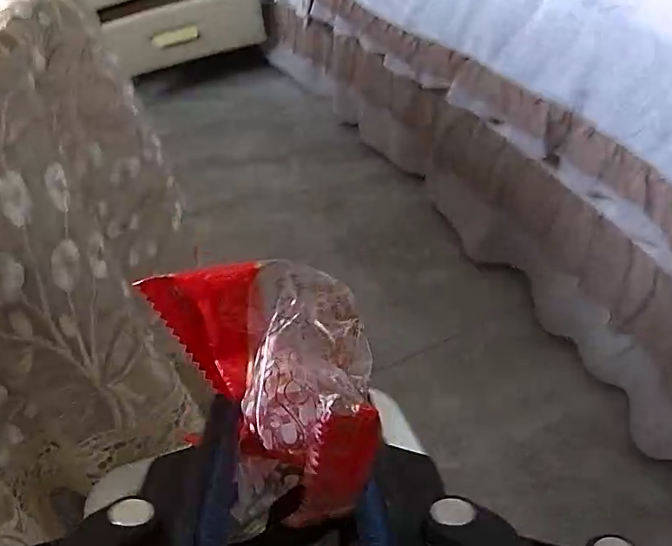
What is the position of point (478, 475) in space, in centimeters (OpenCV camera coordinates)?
(16.9, 23.2, 57.4)

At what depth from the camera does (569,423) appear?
0.61 m

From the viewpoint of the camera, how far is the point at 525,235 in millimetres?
682

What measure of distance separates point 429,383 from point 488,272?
223 millimetres

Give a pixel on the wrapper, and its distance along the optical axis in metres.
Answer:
[294,374], 0.100 metres

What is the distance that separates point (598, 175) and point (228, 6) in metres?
0.99

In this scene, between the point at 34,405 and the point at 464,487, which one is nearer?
the point at 34,405

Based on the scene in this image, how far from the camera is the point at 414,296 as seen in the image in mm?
773

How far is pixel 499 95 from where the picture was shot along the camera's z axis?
60.3cm

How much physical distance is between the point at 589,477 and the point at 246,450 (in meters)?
0.59

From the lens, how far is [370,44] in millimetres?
848

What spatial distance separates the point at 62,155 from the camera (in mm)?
232

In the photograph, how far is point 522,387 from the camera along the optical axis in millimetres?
651

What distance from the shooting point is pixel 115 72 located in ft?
1.09

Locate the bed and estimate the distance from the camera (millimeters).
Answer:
(642, 79), 410 millimeters

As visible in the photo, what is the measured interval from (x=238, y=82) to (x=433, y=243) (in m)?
0.76

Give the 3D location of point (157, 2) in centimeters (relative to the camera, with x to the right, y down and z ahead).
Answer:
(-43.5, -68.6, 116.6)

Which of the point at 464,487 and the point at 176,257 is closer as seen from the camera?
the point at 176,257

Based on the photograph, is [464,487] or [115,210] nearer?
[115,210]
